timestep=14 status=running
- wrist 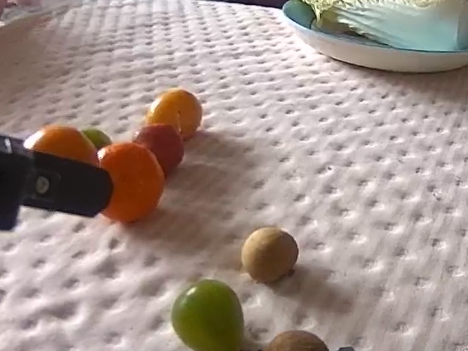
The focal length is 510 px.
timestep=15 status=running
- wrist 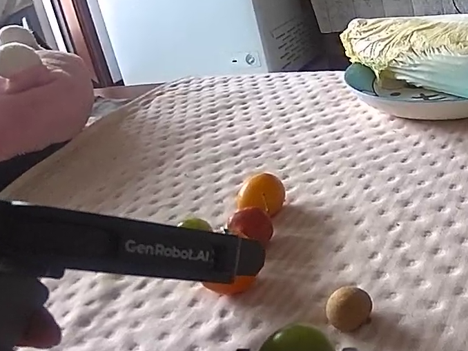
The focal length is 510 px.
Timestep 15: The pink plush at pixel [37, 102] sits 55 centimetres from the camera.
